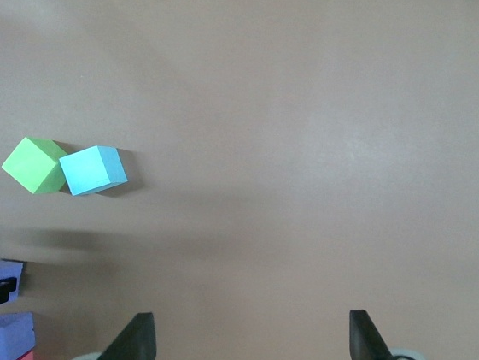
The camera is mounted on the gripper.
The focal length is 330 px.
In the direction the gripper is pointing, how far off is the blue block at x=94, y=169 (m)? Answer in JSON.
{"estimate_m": 0.328}

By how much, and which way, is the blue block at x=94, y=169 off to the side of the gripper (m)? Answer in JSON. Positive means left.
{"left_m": 0.251}

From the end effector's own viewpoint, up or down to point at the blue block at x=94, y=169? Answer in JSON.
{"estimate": "up"}

